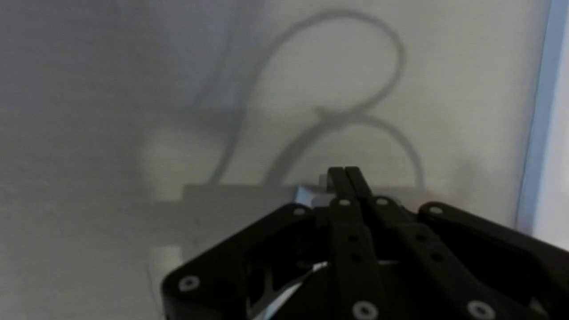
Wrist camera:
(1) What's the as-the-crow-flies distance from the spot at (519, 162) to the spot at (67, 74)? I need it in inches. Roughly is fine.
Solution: 11 inches
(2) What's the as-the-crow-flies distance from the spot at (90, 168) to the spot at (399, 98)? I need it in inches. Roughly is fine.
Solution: 7 inches
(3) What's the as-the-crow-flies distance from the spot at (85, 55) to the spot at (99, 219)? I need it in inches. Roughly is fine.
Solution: 4 inches
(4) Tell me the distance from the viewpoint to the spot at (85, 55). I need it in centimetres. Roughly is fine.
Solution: 18 centimetres
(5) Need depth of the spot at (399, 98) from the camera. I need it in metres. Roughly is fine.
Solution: 0.21 metres
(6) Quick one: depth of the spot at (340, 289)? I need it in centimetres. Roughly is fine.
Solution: 7 centimetres
